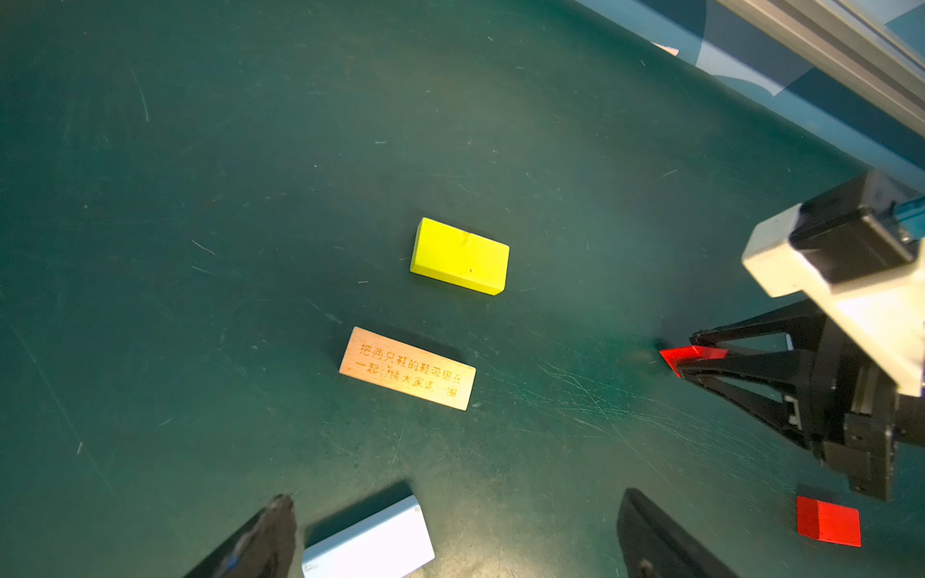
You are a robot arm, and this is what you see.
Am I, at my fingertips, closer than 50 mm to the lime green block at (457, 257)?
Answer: no
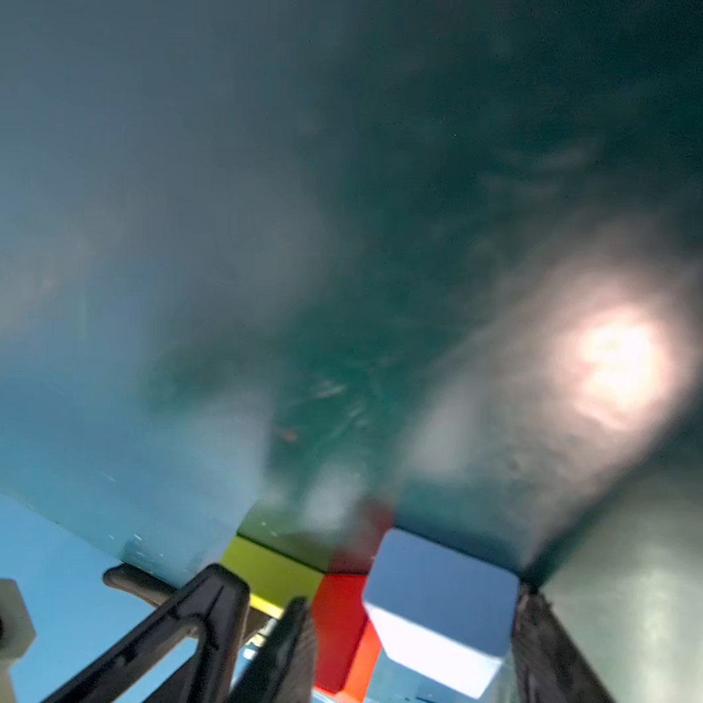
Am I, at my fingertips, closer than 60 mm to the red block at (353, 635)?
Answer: yes
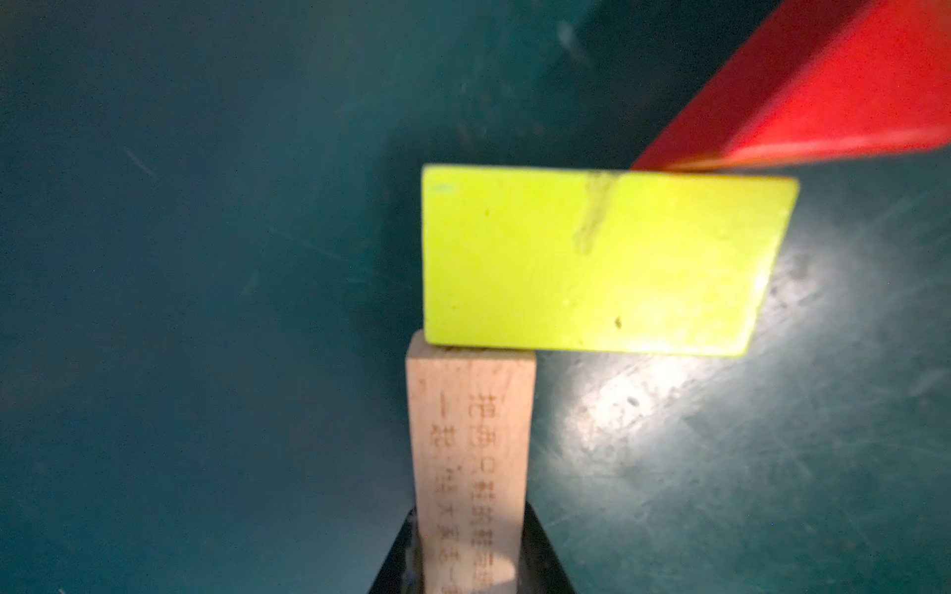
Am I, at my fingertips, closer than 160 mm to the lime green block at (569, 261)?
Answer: yes
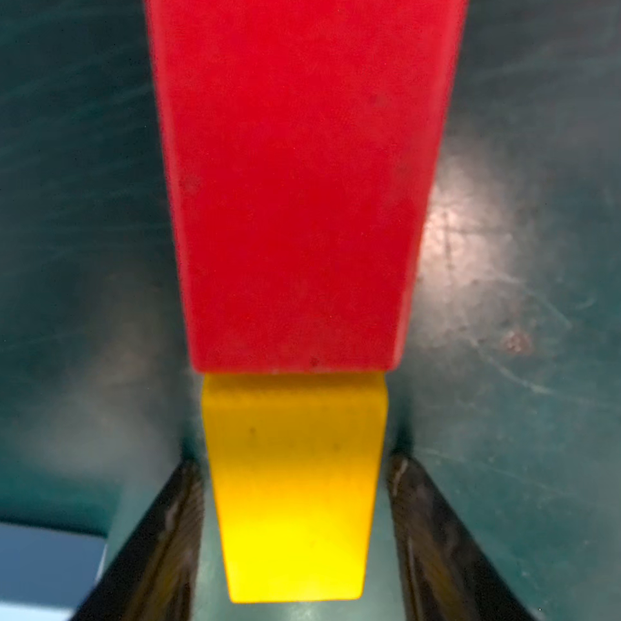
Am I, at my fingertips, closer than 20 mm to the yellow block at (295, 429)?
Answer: no
